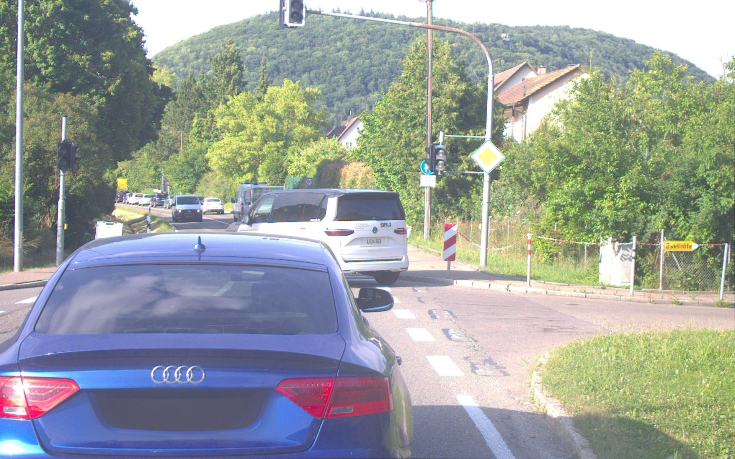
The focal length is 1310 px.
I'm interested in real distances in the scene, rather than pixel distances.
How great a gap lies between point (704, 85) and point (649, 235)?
12.2 ft

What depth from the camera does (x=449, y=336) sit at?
1557cm

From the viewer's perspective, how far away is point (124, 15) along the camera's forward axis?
70976 mm

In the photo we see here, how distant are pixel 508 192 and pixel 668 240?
17.3m

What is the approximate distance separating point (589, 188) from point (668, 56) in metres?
3.45

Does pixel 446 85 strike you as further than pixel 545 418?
Yes

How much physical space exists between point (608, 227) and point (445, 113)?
26467mm

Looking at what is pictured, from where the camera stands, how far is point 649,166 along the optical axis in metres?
27.4

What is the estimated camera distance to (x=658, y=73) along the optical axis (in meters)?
28.7

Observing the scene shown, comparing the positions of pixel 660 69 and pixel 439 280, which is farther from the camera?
pixel 660 69

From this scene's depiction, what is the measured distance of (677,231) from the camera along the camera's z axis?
27544mm

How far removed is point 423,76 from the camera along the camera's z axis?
54114 mm

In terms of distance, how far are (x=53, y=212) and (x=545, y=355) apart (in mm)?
36036

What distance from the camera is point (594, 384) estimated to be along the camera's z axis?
10605 millimetres

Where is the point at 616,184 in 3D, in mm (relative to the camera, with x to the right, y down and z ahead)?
(5283, -843, 27605)

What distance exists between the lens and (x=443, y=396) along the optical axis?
10807 millimetres

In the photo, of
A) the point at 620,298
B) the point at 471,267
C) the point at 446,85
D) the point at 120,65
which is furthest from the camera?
the point at 120,65

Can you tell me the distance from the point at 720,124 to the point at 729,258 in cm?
321

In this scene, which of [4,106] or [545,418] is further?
[4,106]

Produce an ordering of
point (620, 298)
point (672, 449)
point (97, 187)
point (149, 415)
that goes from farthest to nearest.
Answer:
point (97, 187)
point (620, 298)
point (672, 449)
point (149, 415)

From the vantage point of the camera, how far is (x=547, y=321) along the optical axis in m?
18.8

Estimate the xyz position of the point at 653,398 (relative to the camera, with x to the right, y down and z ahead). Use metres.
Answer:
(2.18, 1.31, 9.91)

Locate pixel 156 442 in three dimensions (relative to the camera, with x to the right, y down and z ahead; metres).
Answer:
(-0.76, 0.78, 4.76)
